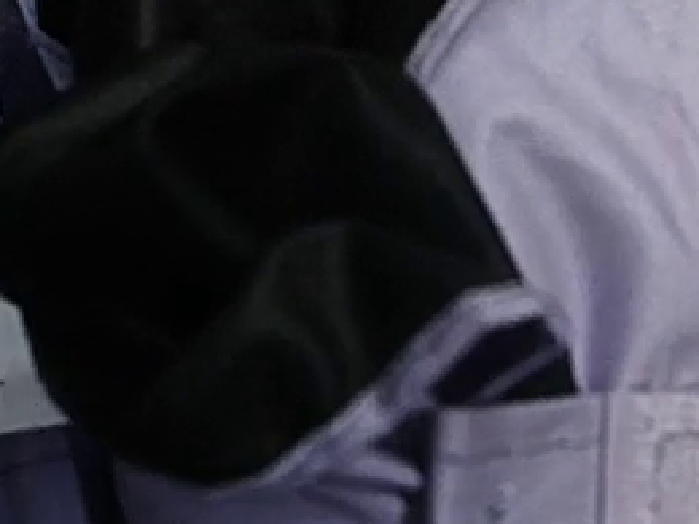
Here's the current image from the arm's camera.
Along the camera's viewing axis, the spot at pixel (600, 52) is 2in out.
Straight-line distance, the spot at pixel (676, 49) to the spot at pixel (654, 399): 1in.
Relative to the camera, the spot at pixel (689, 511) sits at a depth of 2in.
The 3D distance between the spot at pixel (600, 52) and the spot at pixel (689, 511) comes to 1in.
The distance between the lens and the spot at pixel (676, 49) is 2in.
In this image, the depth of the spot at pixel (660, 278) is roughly 2in.
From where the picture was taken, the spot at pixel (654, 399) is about 2in away.
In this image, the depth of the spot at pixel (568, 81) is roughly 2in.
